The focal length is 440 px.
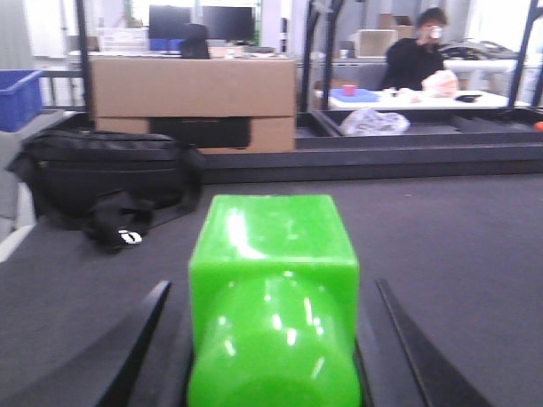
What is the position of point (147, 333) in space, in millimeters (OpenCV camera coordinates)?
(-26, 27, 91)

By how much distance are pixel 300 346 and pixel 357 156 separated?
100.2 cm

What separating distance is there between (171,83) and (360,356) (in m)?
0.937

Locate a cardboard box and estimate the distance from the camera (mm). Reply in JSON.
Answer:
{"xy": [194, 89], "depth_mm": 958}

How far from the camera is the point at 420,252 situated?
2.488ft

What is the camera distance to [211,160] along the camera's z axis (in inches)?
39.19

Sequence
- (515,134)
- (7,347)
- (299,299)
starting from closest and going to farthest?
(299,299) < (7,347) < (515,134)

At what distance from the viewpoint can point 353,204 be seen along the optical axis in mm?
941

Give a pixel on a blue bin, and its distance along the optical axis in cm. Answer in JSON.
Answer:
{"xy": [13, 100], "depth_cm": 139.3}

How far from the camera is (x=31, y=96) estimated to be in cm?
155.9

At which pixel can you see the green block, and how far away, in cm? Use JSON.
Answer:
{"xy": [274, 328], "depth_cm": 8.3}

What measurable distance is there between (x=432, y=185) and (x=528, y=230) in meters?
0.250

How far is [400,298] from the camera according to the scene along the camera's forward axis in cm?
63.3

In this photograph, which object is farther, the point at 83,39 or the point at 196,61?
the point at 83,39

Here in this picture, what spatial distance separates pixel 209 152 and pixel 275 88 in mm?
211

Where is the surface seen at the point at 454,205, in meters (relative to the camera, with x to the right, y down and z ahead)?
(0.390, 0.004, 0.948)

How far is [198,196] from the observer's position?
35.53 inches

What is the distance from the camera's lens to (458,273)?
0.698 metres

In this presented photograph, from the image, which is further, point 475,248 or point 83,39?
point 83,39

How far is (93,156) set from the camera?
0.825m

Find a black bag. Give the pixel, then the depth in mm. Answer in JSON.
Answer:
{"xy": [99, 180], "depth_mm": 829}
